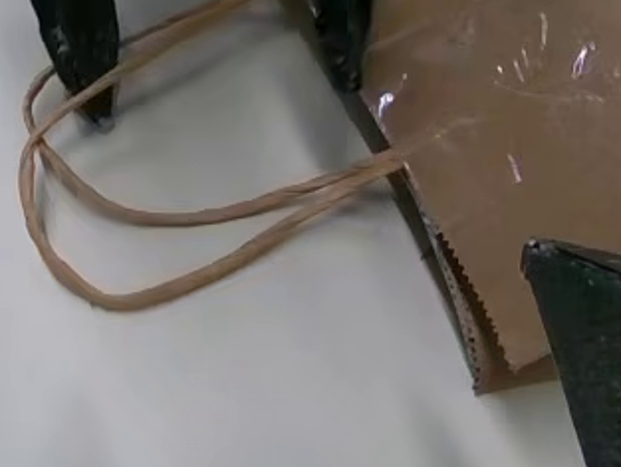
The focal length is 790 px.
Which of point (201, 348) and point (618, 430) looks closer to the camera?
point (618, 430)

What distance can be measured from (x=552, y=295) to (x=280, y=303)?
0.318 feet

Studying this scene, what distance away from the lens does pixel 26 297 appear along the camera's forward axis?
0.185 metres

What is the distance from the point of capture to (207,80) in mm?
226

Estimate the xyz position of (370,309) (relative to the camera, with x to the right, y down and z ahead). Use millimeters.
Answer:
(14, 18, 196)

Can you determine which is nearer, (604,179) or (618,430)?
(618,430)

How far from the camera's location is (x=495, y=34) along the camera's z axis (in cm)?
19.0

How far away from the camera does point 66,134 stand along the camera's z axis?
210 mm

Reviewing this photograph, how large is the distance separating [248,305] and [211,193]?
3.4cm

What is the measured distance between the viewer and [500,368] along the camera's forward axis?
179mm

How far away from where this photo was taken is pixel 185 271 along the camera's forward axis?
195mm

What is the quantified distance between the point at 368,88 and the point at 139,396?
3.74 inches

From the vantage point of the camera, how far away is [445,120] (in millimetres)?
189

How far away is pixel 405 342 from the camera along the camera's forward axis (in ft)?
0.631

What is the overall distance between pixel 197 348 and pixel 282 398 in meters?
0.023

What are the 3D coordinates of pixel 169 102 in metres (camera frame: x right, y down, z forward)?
(-0.040, -0.038, 0.220)

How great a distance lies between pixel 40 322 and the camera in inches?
7.16

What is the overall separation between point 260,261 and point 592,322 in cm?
11.3

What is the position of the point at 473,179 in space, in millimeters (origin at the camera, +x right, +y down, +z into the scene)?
(35, -12, 180)

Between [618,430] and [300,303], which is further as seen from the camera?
[300,303]

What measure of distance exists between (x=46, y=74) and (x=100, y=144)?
29mm
